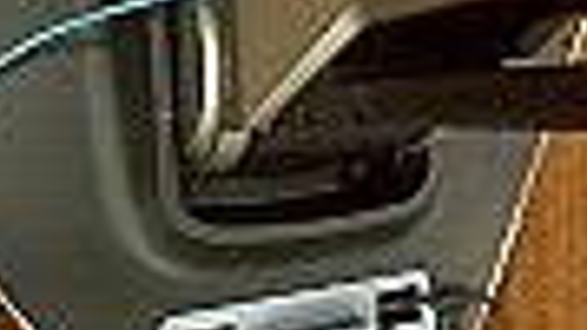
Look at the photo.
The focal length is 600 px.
Estimate how far point (135, 148) lies from point (9, 148) in the physical scene.
[1] 17.9 cm
[2] 27.4 cm
[3] 7.6 cm
[4] 11.7 cm
Answer: 3
Camera-to-point (168, 214) range?
[1] 287.7 cm
[2] 36.6 cm
[3] 144.7 cm
[4] 72.8 cm
Answer: 2
how far away is point (201, 128) from the camera in this shot
[1] 12.6 cm
[2] 33.7 cm
[3] 20.6 cm
Answer: 2
Need depth of point (260, 287) from the camera.
[1] 25.8 cm
[2] 42.5 cm
[3] 115.3 cm
[4] 70.0 cm
Answer: 2
Depth reading at point (135, 148)?
[1] 318.7 cm
[2] 76.2 cm
[3] 37.2 cm
[4] 155.8 cm
Answer: 3
Of the two, point (313, 194) and point (9, 148), which one is farther back?
[1] point (313, 194)
[2] point (9, 148)
Answer: 1
